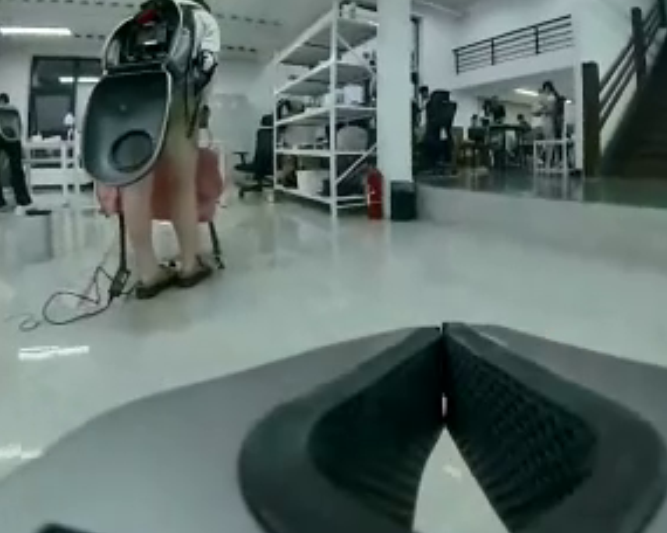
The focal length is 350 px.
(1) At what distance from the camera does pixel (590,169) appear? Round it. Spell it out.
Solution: Two hundred ninety-eight centimetres.
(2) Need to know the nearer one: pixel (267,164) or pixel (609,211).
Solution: Pixel (609,211).
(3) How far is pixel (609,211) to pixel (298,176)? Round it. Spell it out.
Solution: Three hundred seventeen centimetres.
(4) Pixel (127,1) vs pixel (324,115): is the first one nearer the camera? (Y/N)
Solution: N.
